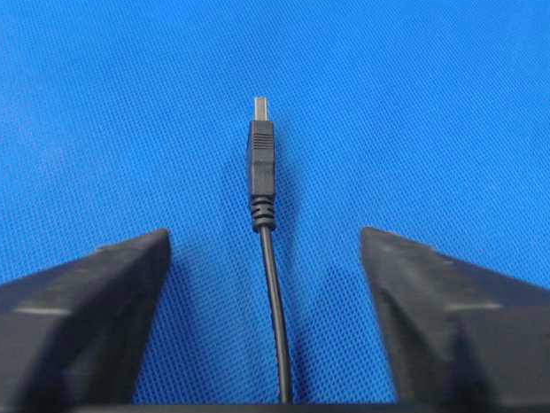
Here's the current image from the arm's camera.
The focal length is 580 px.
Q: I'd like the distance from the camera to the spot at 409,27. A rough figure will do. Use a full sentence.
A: The depth of the spot at 409,27 is 0.24 metres.
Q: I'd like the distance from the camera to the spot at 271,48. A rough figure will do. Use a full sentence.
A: The depth of the spot at 271,48 is 0.22 metres.
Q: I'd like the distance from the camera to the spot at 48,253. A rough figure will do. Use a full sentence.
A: The depth of the spot at 48,253 is 0.17 metres.
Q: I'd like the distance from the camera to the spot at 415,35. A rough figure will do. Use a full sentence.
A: The depth of the spot at 415,35 is 0.23 metres.
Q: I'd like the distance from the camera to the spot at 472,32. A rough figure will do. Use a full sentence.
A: The depth of the spot at 472,32 is 0.24 metres.
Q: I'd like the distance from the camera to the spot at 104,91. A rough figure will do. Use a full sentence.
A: The depth of the spot at 104,91 is 0.20 metres.
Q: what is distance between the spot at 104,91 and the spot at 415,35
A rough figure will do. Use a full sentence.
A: The actual distance between the spot at 104,91 and the spot at 415,35 is close to 0.12 metres.
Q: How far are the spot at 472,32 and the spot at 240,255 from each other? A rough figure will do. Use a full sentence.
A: In the real scene, the spot at 472,32 and the spot at 240,255 are separated by 0.14 metres, point to point.
